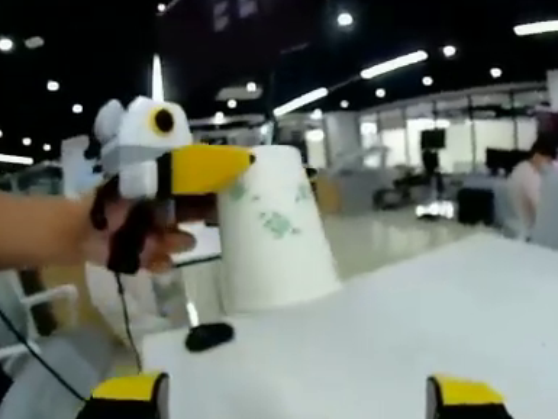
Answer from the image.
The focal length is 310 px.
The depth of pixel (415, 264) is 80.5 centimetres.
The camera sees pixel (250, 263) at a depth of 14.4 centimetres.
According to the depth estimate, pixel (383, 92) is 580.1 centimetres from the camera.
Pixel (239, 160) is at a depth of 15.1 centimetres.
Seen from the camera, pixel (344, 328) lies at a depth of 53.5 centimetres.
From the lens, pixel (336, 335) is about 51.3 centimetres away.
